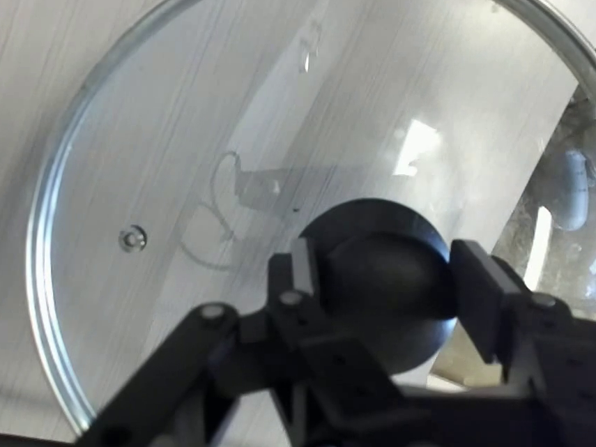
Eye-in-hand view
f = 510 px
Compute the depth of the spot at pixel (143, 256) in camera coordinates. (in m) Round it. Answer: The depth is 0.31m.
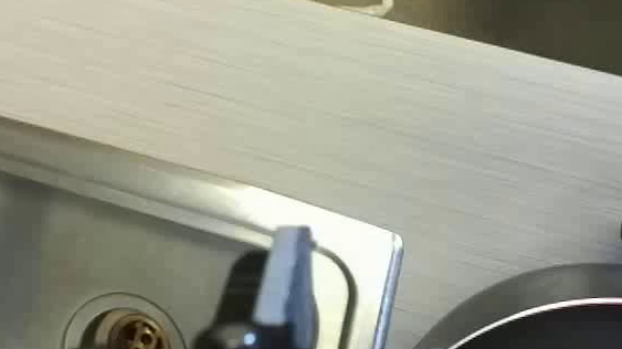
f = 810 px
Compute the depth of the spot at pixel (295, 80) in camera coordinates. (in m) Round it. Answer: The depth is 0.48m.
